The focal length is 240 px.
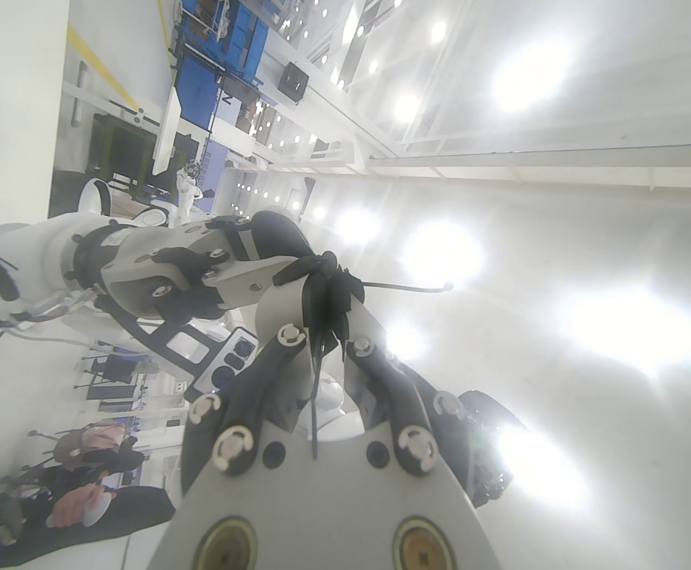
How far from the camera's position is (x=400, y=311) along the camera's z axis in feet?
14.79

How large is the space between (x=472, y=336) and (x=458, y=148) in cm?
322.9

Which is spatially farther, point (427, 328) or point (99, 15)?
point (427, 328)

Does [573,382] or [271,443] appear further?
[573,382]

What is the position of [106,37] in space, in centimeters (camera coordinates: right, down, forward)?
(-194.6, -211.6, 207.3)

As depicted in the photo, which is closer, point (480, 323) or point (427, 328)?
point (480, 323)

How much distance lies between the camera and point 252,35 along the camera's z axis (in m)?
4.19

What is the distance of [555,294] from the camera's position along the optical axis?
3032mm

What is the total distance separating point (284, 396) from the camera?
82mm

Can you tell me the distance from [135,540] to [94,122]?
3167mm

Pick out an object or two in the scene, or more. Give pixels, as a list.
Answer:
- zip tie (314, 410)

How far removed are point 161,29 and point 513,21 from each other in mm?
5266

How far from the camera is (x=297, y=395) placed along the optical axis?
8.8 centimetres

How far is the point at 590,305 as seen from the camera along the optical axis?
2.79 meters

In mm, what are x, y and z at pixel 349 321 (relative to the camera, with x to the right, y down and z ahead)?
(7, 16, 98)

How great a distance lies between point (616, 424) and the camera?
2.45 meters

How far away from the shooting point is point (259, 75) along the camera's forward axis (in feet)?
15.32

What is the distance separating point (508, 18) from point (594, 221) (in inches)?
141.93
